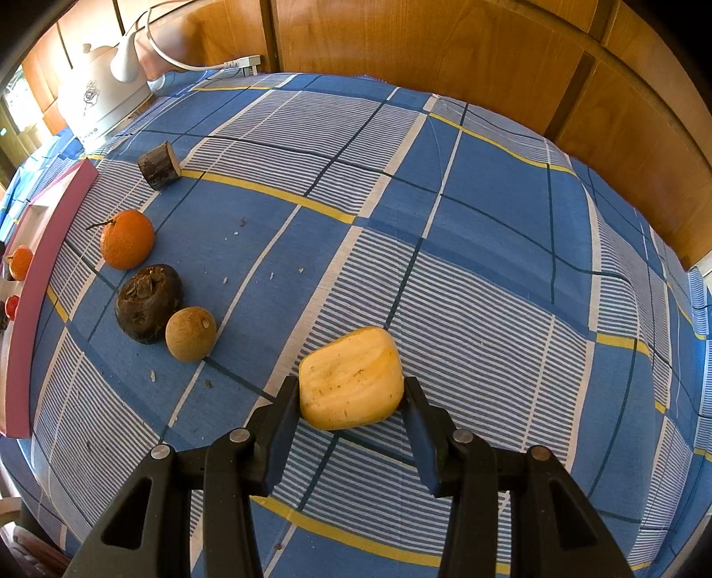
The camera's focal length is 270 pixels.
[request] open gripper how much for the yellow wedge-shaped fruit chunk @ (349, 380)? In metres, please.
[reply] About 0.041 m.
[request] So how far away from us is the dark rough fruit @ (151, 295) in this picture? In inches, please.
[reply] The dark rough fruit @ (151, 295) sits about 4.5 in away.
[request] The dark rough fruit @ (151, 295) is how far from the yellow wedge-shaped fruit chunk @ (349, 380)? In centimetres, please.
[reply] About 10.9 cm apart.
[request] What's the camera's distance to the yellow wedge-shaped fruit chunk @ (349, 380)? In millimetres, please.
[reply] Somewhere near 101 mm.
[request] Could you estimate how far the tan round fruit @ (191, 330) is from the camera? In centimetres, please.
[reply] Roughly 11.1 cm from the viewpoint.
